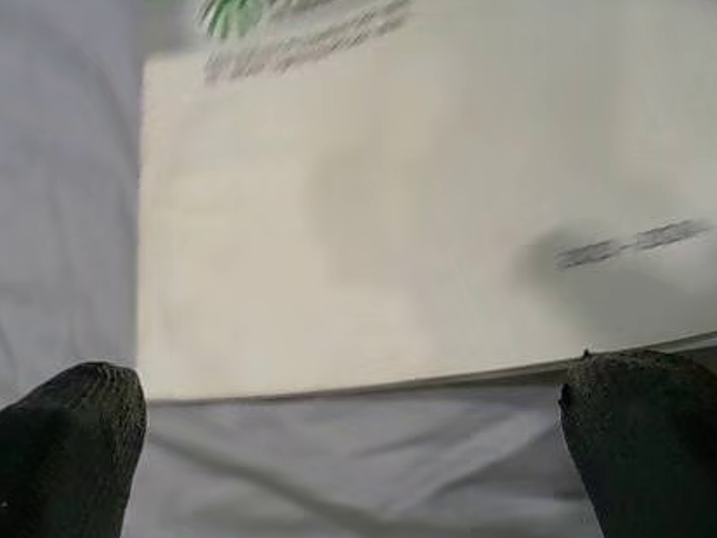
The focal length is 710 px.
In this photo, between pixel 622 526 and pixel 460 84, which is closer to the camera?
pixel 622 526

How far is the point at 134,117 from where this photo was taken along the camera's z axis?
237 millimetres

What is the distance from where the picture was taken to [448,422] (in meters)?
0.212

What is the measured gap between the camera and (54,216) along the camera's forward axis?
227 mm

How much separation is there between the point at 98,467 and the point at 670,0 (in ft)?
0.758

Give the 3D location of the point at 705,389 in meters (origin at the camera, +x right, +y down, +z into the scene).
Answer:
(0.039, 0.014, 0.081)

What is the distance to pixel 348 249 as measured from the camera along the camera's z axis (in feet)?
0.721

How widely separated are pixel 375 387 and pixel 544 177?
82mm

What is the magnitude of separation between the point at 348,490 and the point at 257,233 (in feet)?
0.278

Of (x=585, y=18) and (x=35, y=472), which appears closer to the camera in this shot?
(x=35, y=472)

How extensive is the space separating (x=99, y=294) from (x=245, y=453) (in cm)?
6.9

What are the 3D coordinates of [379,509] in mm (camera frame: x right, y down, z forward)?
(6, 75, 214)

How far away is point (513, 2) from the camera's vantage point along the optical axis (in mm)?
245

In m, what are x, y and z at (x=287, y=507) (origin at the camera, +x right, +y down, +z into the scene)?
(-0.022, 0.074, 0.211)

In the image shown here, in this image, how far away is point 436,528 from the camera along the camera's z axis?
0.222 meters

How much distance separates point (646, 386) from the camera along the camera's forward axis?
84 mm

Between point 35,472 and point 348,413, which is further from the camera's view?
point 348,413

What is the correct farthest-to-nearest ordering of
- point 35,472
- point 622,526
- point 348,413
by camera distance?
point 348,413, point 622,526, point 35,472

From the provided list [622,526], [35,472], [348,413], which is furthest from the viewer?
[348,413]

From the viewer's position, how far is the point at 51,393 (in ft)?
0.267

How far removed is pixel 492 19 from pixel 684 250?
0.318 ft

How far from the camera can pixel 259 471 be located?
0.210 m

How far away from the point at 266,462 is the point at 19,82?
0.156 meters
